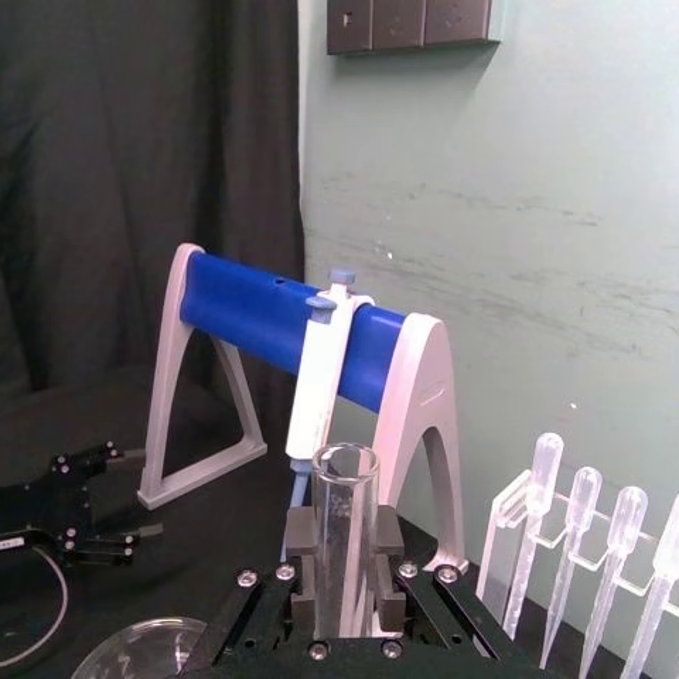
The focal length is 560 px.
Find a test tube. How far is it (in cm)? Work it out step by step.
Location: (347, 467)
Edge pixels: (318, 541), (372, 541)
Apparent size = 372 − 318 = 54 px
Physical size ≈ 1.3 cm
Distance from the camera = focal length × physical size / apparent size = 560 × 1.3 / 54 = 13.5 cm
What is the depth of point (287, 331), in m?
0.451
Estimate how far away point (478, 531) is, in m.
0.929
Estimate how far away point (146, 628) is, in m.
0.329
